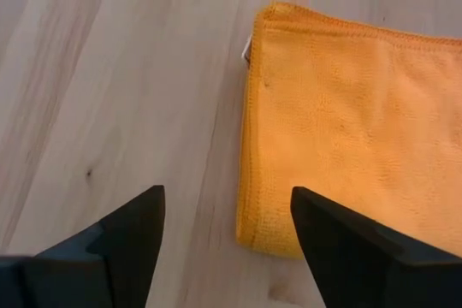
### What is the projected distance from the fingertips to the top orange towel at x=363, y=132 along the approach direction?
About 5.9 cm

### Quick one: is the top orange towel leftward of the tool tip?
No

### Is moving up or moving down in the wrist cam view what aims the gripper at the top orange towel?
Up

